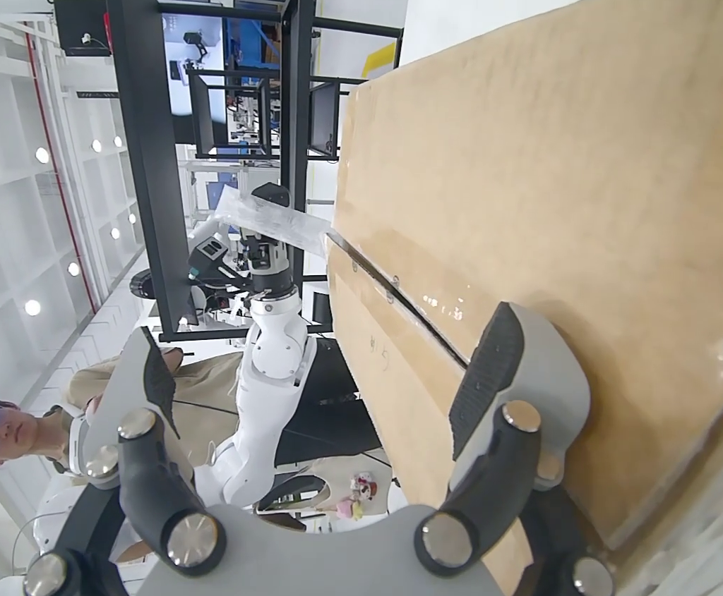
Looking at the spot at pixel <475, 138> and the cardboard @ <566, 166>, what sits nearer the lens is the cardboard @ <566, 166>.
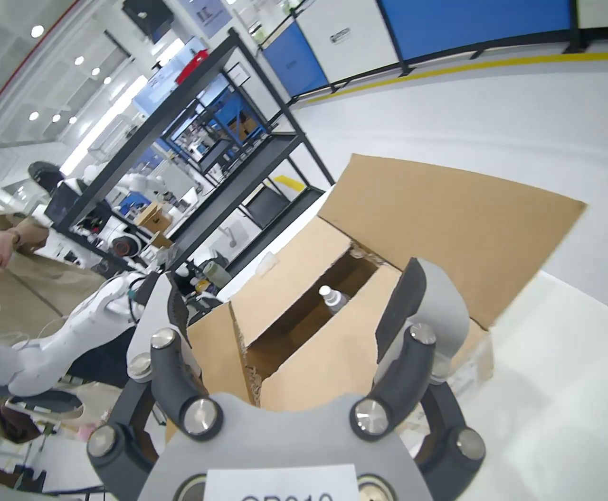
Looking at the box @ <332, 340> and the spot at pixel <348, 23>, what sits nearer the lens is the box @ <332, 340>.
